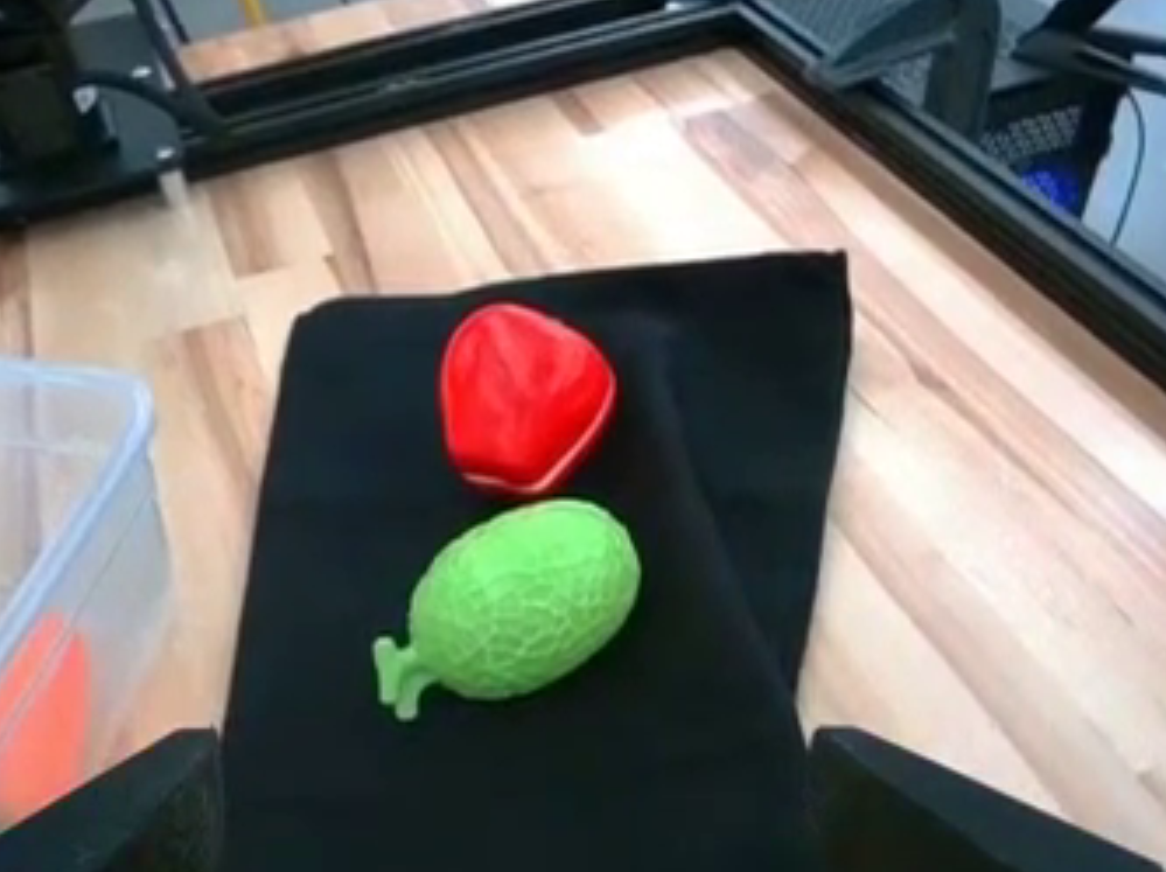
gripper opening for the red strawberry-like fruit seen at <530, 390> (meters): 0.055
depth at the red strawberry-like fruit seen at <530, 390> (meters): 0.364
